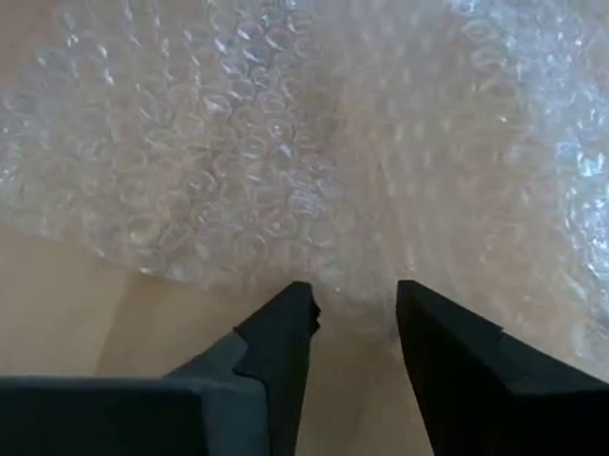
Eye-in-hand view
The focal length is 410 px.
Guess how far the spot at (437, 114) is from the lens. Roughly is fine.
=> About 0.13 m from the camera.
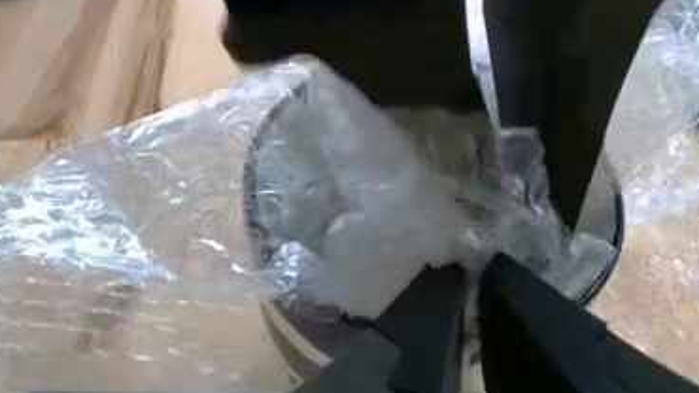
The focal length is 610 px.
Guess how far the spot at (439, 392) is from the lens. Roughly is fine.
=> About 0.06 m from the camera.
